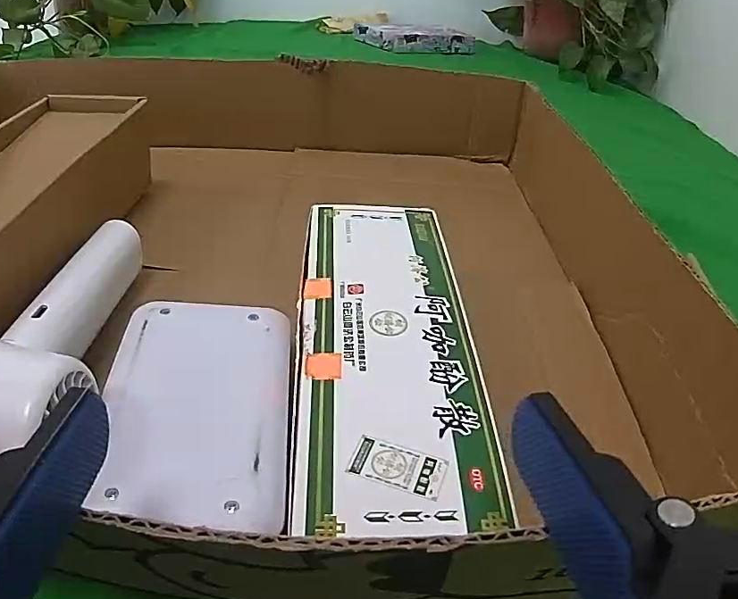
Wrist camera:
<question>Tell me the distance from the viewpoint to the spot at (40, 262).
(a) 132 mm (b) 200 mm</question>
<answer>(b) 200 mm</answer>
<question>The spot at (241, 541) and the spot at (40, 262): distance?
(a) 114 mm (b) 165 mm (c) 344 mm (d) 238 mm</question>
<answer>(b) 165 mm</answer>
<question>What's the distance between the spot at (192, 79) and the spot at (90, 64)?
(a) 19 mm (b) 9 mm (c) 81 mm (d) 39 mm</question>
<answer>(c) 81 mm</answer>
